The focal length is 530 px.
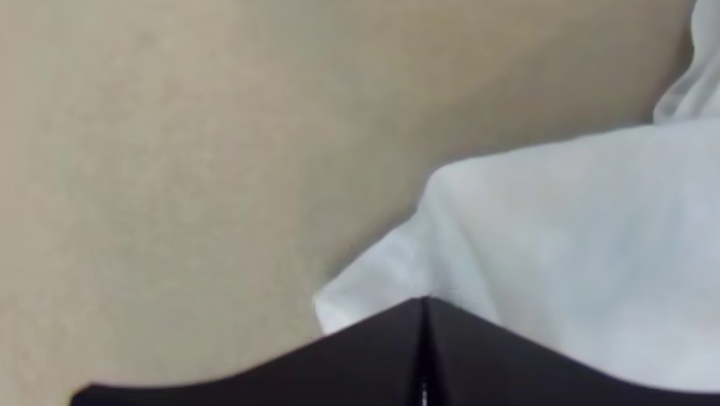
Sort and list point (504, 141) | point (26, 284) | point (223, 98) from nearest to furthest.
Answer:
point (504, 141)
point (223, 98)
point (26, 284)

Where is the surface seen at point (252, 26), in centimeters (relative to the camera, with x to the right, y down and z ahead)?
(-3.5, -5.5, 15.7)

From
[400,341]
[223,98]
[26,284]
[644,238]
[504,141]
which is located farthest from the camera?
[26,284]

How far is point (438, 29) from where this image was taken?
0.14m

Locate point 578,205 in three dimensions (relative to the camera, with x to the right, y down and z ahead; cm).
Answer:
(5.5, 0.1, 12.5)

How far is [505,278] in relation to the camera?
5.26 inches

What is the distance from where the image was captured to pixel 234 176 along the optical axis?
0.538 feet

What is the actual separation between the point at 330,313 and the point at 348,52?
77 millimetres

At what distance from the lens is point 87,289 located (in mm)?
187

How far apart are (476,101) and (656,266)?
6.7 cm

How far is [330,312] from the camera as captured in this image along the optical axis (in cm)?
15.6

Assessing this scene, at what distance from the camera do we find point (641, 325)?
0.12m

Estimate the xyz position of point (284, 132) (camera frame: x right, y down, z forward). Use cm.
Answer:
(-2.3, -2.1, 15.8)

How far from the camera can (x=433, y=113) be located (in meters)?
0.15

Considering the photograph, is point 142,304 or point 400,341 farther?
point 142,304

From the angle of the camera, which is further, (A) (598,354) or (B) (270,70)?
(B) (270,70)

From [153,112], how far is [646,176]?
154mm

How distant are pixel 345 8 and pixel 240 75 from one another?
3.9 centimetres

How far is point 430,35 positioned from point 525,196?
0.05m

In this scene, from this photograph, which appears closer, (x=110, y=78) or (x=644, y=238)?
(x=644, y=238)

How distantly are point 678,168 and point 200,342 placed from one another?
15.9 cm

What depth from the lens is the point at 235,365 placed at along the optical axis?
172 mm

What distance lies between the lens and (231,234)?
167mm
